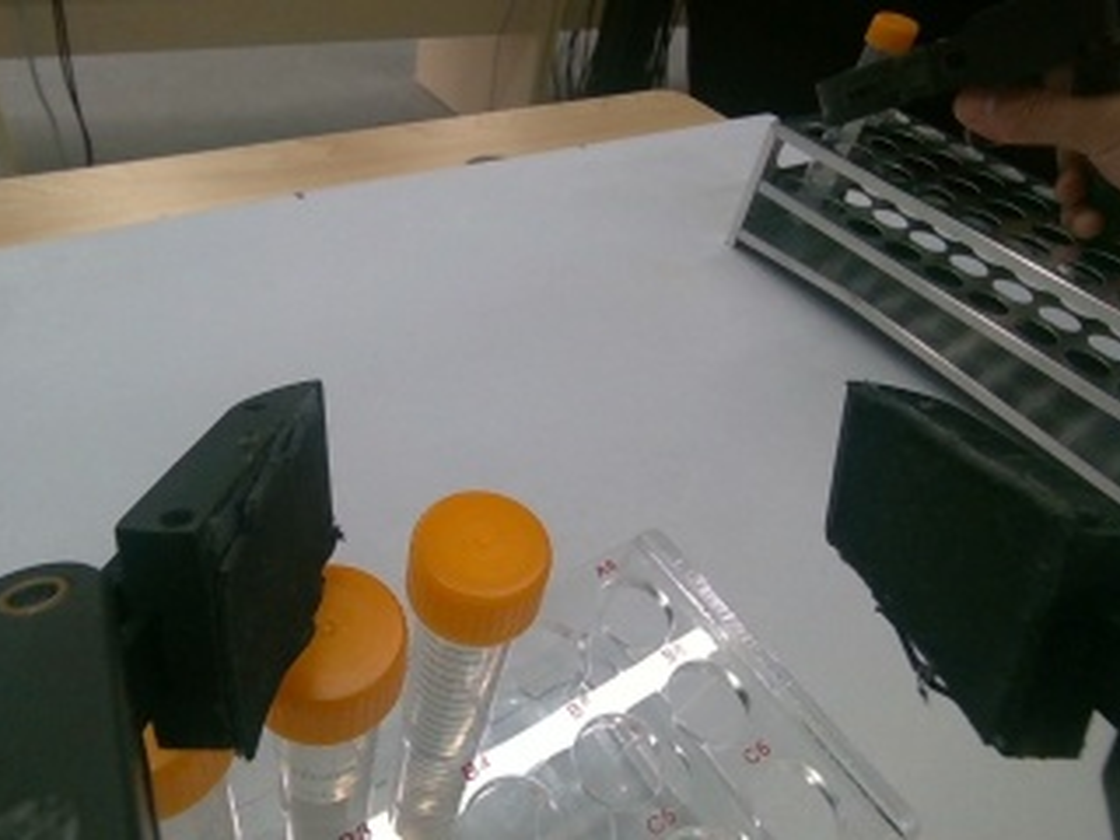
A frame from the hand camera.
### If a printer prints this photo starting from its top edge, which of the orange-capped tube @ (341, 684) or the orange cap @ (481, 540) gets printed first?
the orange cap

### Which is safer from a crop that removes the bottom part of the photo, the orange-capped tube or the orange cap @ (481, 540)?
the orange cap

